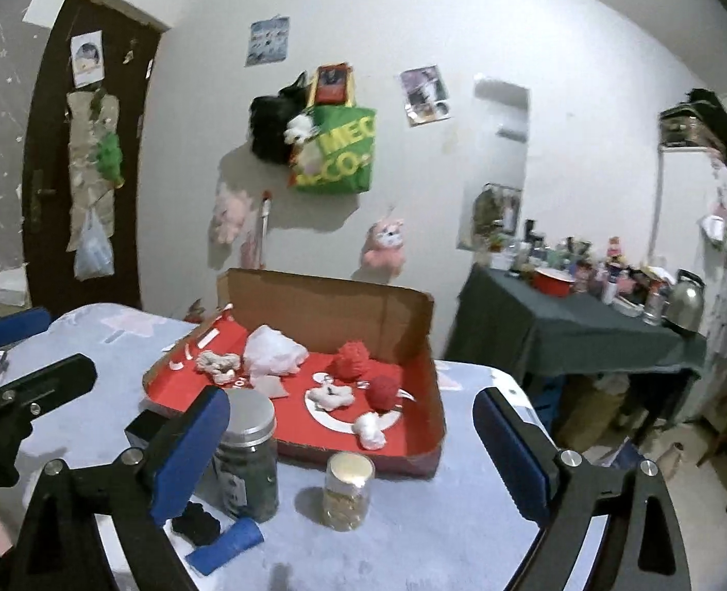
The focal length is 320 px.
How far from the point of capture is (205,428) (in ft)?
0.288

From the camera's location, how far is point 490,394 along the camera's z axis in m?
0.101

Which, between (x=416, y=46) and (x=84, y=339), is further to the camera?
(x=416, y=46)

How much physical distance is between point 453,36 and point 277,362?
64.26 inches

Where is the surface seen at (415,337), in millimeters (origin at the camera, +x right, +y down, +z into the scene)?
(88, 70, 536)

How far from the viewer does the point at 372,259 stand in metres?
1.401

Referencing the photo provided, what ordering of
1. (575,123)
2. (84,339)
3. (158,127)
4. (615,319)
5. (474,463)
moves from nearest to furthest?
(474,463) < (84,339) < (615,319) < (575,123) < (158,127)

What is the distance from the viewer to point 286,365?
0.441 meters

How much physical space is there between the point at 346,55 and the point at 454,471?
1.608 m

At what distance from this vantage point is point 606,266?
4.153 feet

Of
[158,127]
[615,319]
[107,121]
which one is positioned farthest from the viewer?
[158,127]

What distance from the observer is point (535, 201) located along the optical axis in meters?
1.360

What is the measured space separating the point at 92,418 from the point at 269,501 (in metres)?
0.283

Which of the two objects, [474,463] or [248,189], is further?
[248,189]

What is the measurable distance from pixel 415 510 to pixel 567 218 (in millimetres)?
1606

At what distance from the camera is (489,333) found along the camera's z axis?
3.725ft

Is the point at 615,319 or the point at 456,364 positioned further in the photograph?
the point at 615,319

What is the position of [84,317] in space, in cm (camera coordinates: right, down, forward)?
(-61.7, 4.7, 50.5)

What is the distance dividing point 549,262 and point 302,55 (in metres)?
1.531

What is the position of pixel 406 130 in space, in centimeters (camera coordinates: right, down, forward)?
(20.3, -74.8, 130.5)

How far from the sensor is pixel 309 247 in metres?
1.491

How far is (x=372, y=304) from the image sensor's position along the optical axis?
20.77 inches

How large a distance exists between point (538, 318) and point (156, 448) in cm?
93.9
